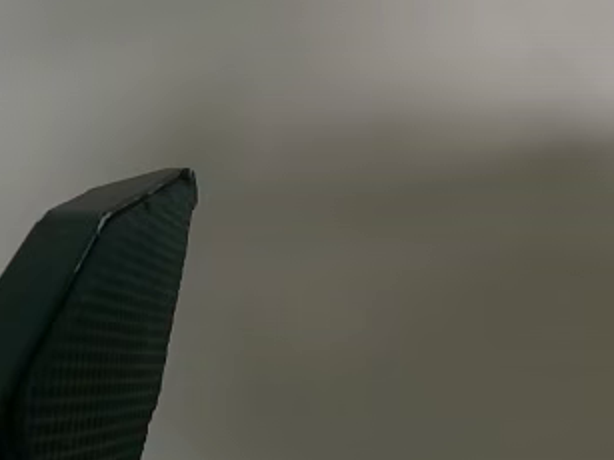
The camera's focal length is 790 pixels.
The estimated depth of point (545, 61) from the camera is 19.9 cm.
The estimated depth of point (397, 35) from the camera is 20.8 cm.
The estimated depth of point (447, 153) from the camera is 20.3 cm.
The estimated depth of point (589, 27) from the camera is 19.6 cm.
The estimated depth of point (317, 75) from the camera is 21.2 cm.
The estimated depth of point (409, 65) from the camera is 20.7 cm.
